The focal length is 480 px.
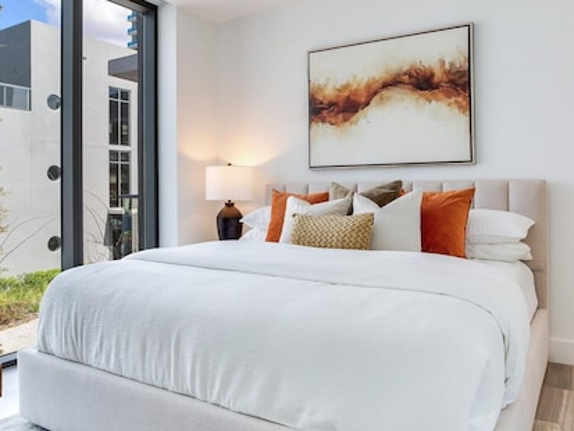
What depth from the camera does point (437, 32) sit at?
10.6ft

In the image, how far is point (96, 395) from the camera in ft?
5.90

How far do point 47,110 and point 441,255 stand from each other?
2.59m

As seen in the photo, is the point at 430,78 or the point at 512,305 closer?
the point at 512,305

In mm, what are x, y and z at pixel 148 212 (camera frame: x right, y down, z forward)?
(-1131, -31, 3918)

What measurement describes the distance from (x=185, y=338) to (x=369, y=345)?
24.8 inches

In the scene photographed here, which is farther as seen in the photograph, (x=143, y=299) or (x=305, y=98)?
(x=305, y=98)

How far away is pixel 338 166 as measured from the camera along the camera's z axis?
3.62 m

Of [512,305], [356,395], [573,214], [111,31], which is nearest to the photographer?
[356,395]

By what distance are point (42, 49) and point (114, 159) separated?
886mm

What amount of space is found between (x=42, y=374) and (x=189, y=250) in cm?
87

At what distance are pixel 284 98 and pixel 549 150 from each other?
1.95 meters

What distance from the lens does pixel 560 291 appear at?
297 centimetres

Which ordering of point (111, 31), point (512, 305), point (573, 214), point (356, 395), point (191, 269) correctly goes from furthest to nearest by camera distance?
point (111, 31), point (573, 214), point (191, 269), point (512, 305), point (356, 395)

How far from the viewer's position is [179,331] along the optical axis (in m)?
1.63

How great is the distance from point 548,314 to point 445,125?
131cm

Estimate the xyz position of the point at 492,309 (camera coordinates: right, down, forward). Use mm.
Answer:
(629, 285, 1509)

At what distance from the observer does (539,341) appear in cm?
232

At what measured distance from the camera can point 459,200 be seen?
8.67 ft

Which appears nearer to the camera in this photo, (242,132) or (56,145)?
(56,145)

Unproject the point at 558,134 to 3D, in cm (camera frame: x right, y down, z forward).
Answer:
(162, -49, 292)

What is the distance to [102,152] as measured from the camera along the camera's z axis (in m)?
3.47

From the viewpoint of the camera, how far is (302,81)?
12.5 ft
